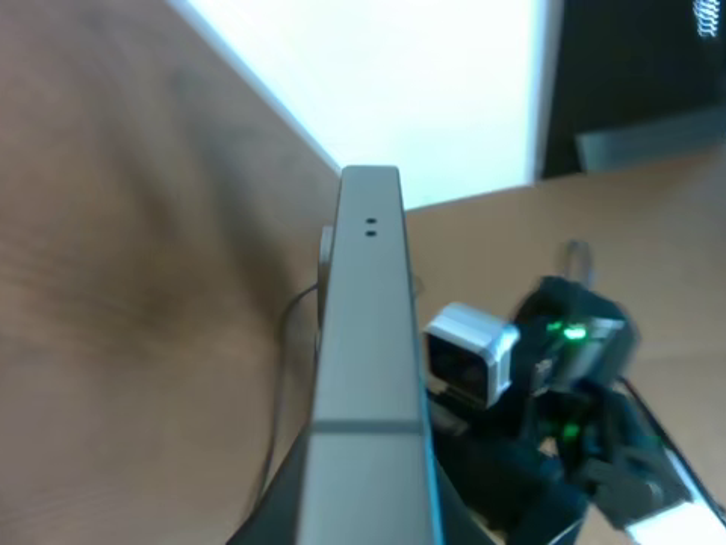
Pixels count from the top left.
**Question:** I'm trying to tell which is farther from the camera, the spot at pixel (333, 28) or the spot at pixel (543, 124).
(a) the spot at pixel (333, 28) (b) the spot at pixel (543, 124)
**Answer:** b

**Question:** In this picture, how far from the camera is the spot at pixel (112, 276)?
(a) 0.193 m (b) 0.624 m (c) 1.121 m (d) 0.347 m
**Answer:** d

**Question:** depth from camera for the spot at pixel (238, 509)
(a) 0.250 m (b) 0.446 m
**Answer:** b

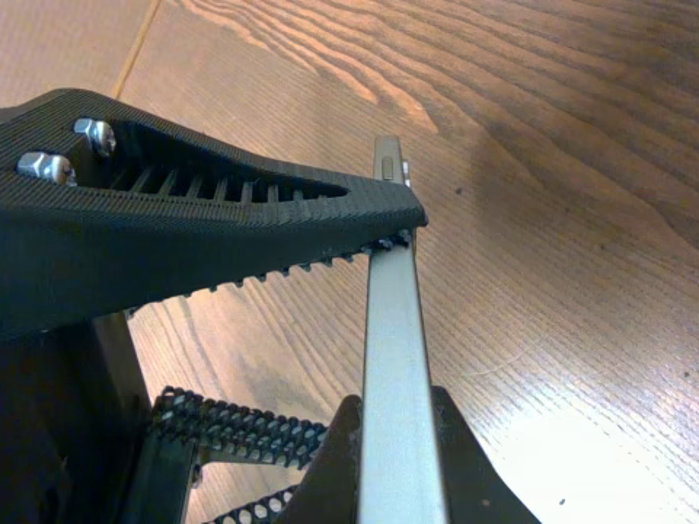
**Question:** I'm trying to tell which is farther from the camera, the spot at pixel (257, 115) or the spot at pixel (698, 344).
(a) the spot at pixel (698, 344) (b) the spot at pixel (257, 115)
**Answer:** b

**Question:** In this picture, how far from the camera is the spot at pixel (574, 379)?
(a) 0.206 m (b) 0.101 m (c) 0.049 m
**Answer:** a

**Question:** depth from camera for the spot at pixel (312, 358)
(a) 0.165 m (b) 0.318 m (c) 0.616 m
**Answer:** b

